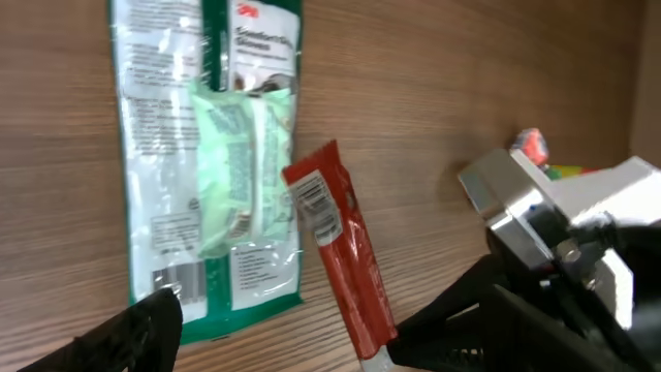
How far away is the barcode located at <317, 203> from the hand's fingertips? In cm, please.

about 6 cm

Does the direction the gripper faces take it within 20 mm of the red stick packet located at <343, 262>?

no

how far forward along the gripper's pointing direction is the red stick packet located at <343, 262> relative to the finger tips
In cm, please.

about 6 cm

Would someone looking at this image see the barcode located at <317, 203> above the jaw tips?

yes

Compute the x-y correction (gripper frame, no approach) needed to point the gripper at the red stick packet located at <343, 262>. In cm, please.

right by 1 cm / down by 3 cm

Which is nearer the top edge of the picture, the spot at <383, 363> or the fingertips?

the fingertips

